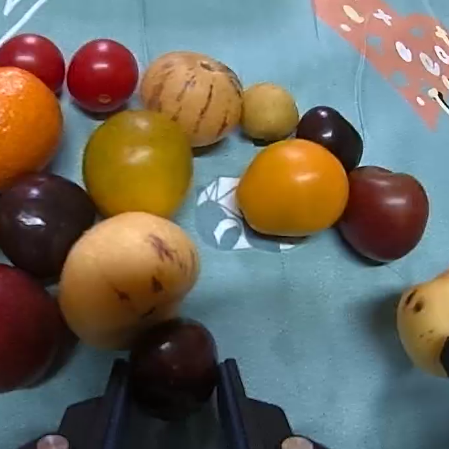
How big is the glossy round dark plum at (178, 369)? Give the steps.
Real size ≈ 2.5 cm
Endpoints: (129, 369), (217, 369)
Apparent size = 217 - 129 = 88 px
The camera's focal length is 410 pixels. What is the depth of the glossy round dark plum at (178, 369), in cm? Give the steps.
Distance from the camera = focal length × real size / apparent size = 410 × 2.5 / 88 = 11.6 cm
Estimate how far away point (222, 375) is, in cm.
11.4
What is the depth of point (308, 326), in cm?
14.9
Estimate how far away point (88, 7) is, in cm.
17.7
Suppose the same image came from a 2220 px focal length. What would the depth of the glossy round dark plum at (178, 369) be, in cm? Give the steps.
Distance from the camera = focal length × real size / apparent size = 2220 × 2.5 / 88 = 63.1 cm
